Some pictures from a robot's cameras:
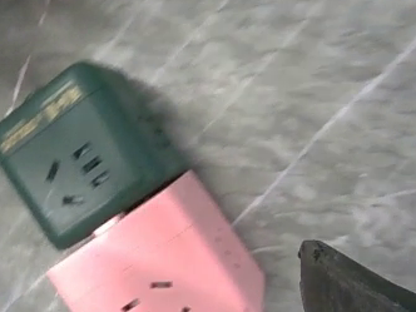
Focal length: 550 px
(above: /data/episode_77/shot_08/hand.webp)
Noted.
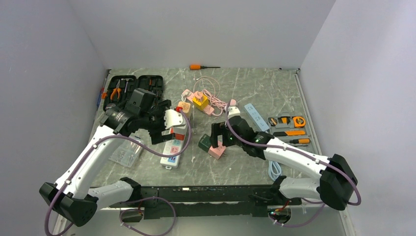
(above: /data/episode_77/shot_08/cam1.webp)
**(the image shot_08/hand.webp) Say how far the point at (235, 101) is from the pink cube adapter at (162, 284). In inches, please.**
3.8 inches.

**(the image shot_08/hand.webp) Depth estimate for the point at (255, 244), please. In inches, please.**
9.8 inches.

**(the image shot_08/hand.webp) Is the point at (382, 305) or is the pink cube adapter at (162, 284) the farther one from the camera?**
The pink cube adapter at (162, 284).

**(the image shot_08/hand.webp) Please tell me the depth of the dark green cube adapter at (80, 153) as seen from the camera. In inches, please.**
8.1 inches.

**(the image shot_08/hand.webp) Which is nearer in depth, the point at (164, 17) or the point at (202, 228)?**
The point at (202, 228).

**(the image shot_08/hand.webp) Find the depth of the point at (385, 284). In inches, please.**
4.2 inches.

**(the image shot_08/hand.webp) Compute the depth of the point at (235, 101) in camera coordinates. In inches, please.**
10.0 inches.

